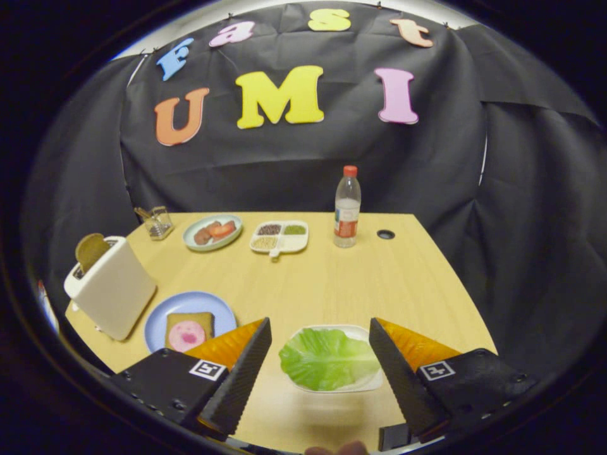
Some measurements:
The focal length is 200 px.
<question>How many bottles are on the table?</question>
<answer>Just one bottle.</answer>
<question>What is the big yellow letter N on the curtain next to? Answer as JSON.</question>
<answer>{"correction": "The big yellow letter is an M, not an N", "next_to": ["orange U", "pink I"]}</answer>
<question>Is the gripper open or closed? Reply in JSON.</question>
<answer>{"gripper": "open"}</answer>
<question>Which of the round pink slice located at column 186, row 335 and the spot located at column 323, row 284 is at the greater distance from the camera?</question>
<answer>spot located at column 323, row 284</answer>
